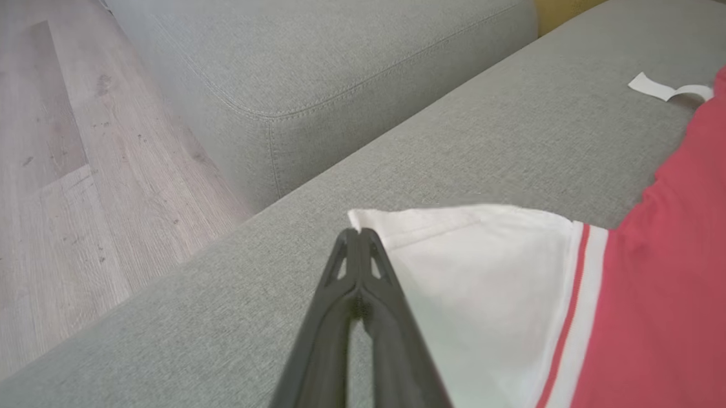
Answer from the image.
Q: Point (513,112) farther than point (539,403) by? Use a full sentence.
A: The depth of point (513,112) minus the depth of point (539,403) comes out to 13.9 cm.
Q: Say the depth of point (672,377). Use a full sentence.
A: From the look of it, point (672,377) is 13.6 cm from the camera.
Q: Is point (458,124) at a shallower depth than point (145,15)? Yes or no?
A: Yes.
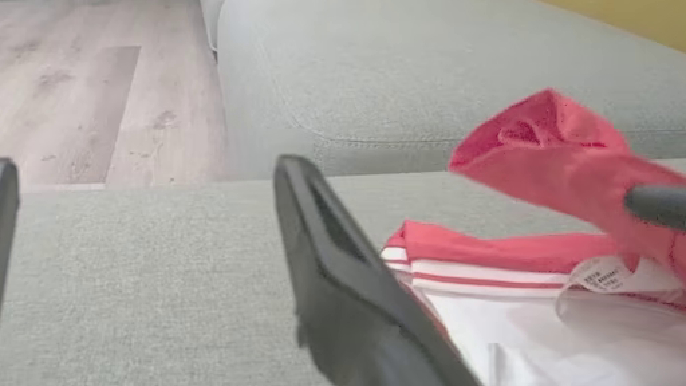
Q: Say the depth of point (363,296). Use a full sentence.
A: From the look of it, point (363,296) is 8.1 cm from the camera.
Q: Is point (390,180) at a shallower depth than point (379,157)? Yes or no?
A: Yes.
